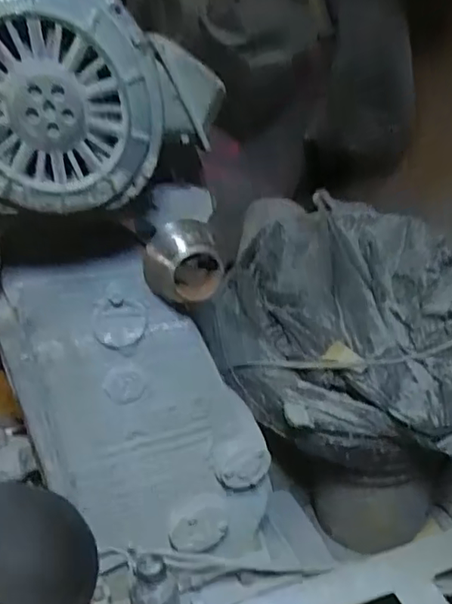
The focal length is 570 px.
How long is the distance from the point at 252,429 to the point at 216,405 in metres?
0.069

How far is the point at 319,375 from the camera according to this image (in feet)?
2.442

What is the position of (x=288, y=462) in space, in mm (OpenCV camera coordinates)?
(104, 269, 922)

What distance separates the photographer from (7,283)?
0.572 m

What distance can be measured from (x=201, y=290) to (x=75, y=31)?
233mm

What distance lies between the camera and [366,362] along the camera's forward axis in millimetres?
806

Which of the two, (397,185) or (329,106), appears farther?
(397,185)

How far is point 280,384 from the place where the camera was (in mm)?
771

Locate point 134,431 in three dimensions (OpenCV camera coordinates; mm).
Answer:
(-107, 156, 676)

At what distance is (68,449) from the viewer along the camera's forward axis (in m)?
0.649

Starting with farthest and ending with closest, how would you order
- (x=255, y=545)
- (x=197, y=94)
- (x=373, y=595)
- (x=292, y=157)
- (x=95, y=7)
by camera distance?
(x=292, y=157) > (x=255, y=545) > (x=373, y=595) > (x=197, y=94) > (x=95, y=7)

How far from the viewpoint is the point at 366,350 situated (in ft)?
2.678

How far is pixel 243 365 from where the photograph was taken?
809mm

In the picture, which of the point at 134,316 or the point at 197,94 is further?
the point at 134,316

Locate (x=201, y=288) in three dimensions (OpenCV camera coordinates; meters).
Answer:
(-0.022, -0.007, 0.601)

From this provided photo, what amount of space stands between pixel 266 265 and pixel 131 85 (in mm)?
503

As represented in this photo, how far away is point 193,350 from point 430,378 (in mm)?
356

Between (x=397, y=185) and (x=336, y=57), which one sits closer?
(x=336, y=57)

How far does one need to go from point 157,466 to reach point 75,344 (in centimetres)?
19.2

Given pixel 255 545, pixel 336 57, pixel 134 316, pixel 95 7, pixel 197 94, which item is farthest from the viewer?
pixel 336 57

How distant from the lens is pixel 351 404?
29.26 inches

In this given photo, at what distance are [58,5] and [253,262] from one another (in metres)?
0.544

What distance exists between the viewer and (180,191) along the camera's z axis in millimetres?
610
